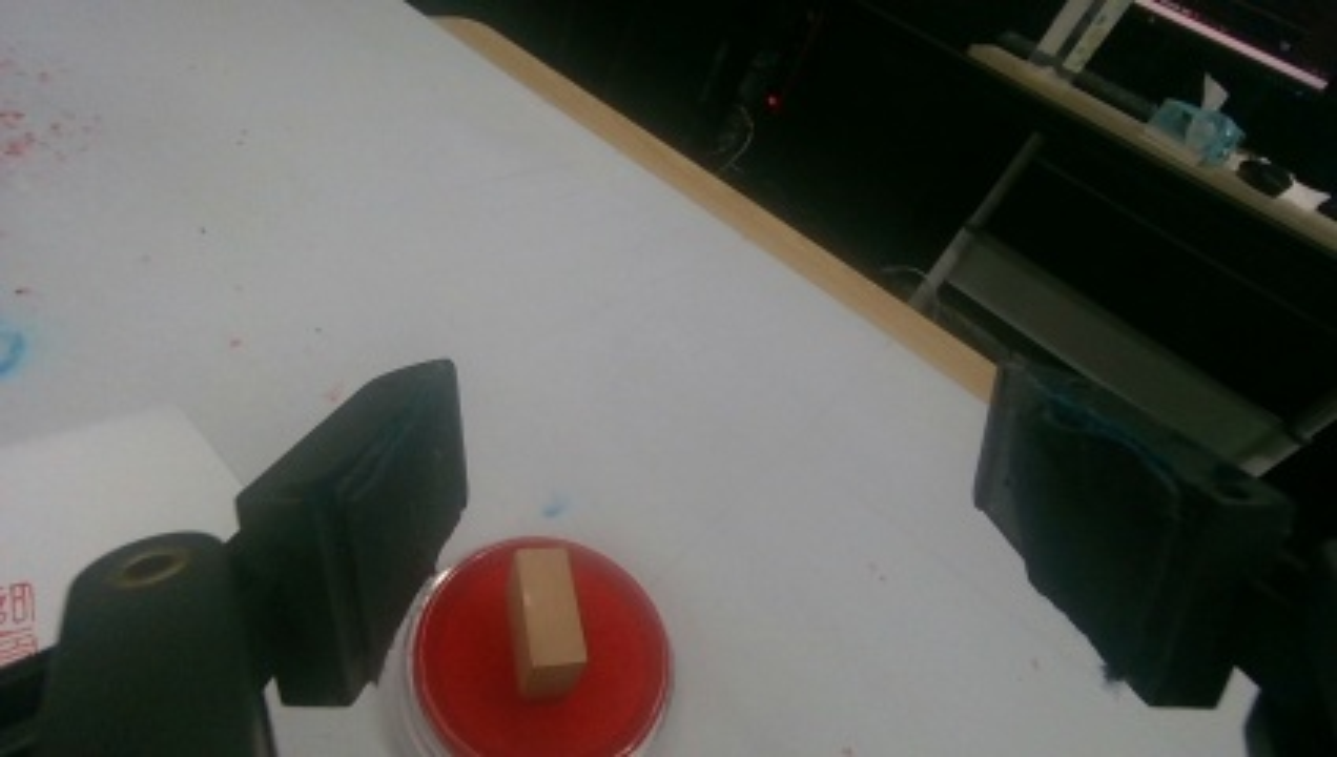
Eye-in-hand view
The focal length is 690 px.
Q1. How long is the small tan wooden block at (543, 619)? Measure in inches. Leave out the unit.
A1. 1.5

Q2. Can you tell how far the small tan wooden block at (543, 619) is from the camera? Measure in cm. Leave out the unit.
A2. 18.2

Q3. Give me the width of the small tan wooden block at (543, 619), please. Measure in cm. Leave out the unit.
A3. 1.7

